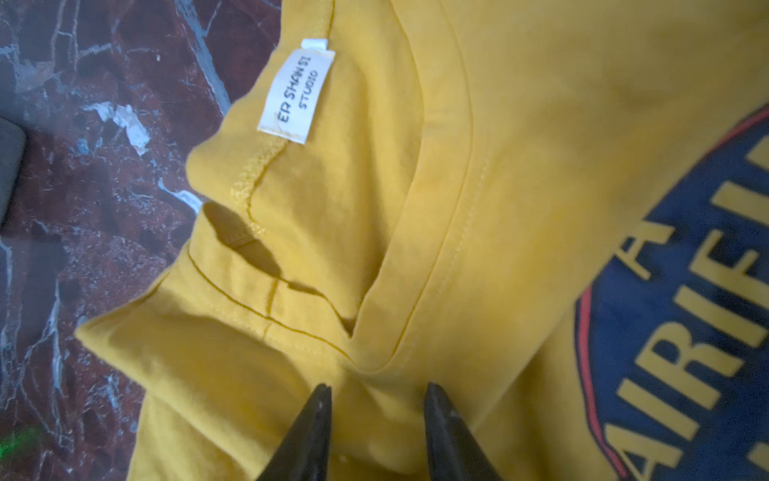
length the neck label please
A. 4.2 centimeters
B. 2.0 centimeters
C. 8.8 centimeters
A.
